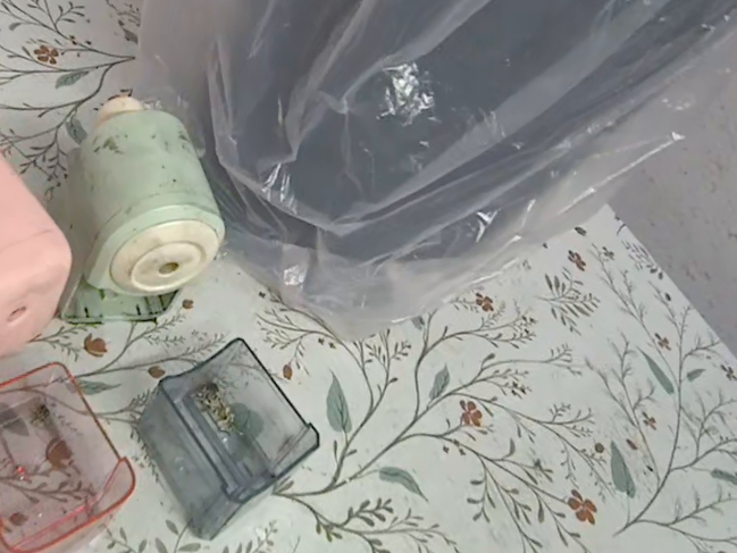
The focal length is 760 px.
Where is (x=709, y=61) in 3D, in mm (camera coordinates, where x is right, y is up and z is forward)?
(127, 79, 312)

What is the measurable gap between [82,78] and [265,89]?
5.97 inches

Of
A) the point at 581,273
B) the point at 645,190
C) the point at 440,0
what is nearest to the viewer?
the point at 440,0

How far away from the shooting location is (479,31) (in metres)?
0.296

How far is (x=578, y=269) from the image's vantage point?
1.935ft

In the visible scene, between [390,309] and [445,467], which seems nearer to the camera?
[390,309]

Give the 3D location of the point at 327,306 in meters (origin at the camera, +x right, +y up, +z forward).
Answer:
(-0.023, -0.012, 0.382)

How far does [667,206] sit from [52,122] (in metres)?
0.540

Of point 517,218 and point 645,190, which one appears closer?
point 517,218

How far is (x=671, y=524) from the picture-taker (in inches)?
19.11

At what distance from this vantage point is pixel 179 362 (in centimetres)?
36.0

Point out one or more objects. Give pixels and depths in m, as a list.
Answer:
- grey-blue tray (223,434): 0.331 m
- pale green round sharpener (147,209): 0.288 m

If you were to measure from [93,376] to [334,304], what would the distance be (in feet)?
0.388

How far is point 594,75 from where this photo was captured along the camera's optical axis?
30.2 cm

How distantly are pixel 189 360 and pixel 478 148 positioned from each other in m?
0.164

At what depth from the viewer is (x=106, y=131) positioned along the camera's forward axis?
1.012 feet

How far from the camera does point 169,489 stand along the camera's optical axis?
32.1 centimetres

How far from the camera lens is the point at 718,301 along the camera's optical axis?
70.4 cm
